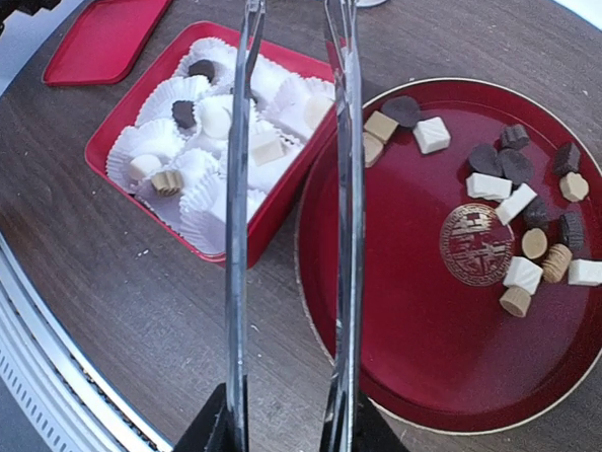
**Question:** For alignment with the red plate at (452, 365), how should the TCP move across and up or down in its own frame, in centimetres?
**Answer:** Move the gripper 13.1 cm to the right and 11.4 cm down.

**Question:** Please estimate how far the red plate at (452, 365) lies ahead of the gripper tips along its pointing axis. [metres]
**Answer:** About 0.100 m, forward only.

